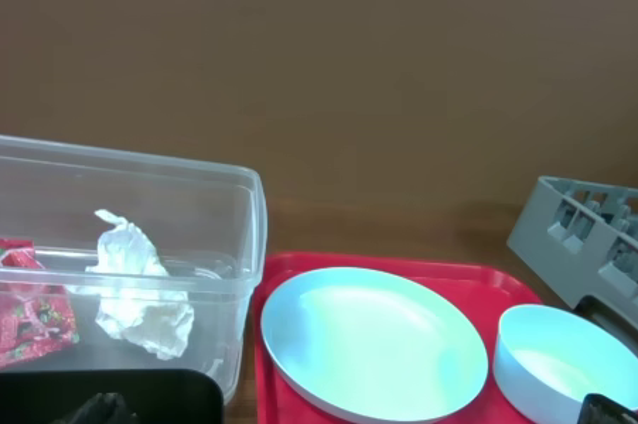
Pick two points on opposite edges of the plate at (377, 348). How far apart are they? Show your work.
Actual span ≈ 18.1 cm
Opposite edges: (264, 312), (483, 384)
Apparent span = √((483 − 264)² + (384 − 312)²) = 231 px
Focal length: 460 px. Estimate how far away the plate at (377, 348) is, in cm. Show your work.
Distance = focal length × actual span / apparent span = 460 × 18.1 / 231 = 36.0 cm
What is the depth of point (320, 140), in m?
0.595
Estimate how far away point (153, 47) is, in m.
0.505
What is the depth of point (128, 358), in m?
0.275
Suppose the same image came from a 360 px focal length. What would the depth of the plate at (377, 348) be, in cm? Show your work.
Distance = focal length × actual span / apparent span = 360 × 18.1 / 231 = 28.2 cm
